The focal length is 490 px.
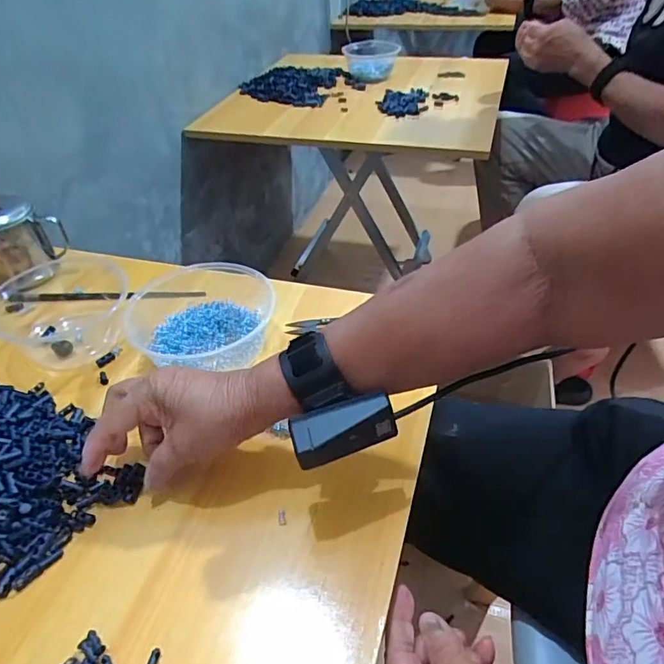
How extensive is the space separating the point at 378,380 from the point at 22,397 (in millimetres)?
341

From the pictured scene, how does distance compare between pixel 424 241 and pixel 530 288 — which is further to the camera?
pixel 424 241

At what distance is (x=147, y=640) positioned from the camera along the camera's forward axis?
29.5 cm

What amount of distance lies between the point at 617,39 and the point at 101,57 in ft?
5.281

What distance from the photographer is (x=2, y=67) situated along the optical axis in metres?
0.602

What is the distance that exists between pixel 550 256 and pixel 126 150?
796 millimetres

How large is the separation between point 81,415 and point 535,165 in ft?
3.533

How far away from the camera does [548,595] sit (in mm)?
402

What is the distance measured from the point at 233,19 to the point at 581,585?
1268 millimetres

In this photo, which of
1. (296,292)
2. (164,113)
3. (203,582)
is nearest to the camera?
(203,582)

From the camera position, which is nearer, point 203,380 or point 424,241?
point 203,380

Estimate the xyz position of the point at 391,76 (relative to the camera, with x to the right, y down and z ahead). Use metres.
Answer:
(0.132, -0.565, 1.143)

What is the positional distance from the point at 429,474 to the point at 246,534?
18.3 cm

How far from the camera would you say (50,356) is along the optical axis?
48.6 cm

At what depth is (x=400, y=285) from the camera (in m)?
0.333

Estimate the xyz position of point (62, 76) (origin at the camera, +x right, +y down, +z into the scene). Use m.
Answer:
(-0.379, -0.355, 0.708)

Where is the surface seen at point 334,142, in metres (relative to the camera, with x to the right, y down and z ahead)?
(0.003, -0.344, 0.925)

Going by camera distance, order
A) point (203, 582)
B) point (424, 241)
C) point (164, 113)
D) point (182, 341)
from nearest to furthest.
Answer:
point (203, 582)
point (182, 341)
point (164, 113)
point (424, 241)

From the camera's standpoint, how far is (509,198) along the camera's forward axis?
118.1 centimetres

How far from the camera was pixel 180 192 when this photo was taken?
1027 mm

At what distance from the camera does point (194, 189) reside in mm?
1076

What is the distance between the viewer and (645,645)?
0.813ft

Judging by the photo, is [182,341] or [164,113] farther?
[164,113]
